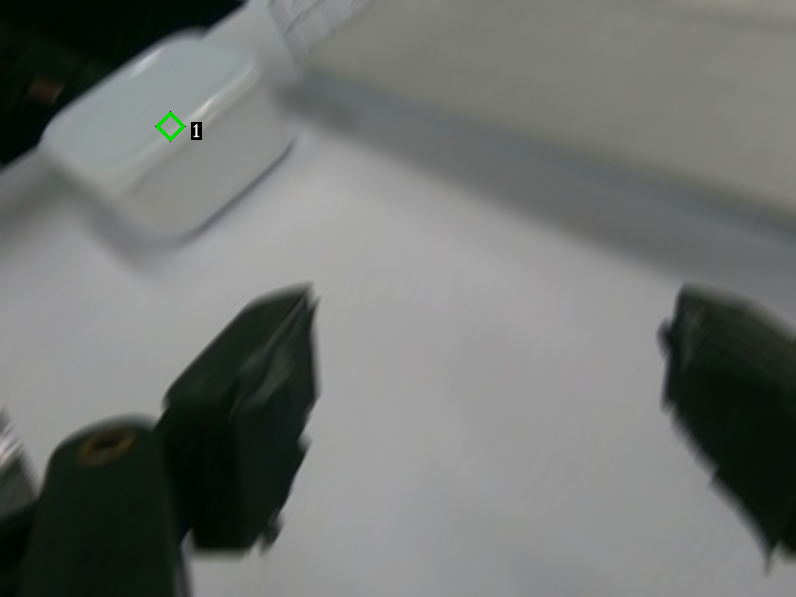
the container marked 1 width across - 11.5 centimeters
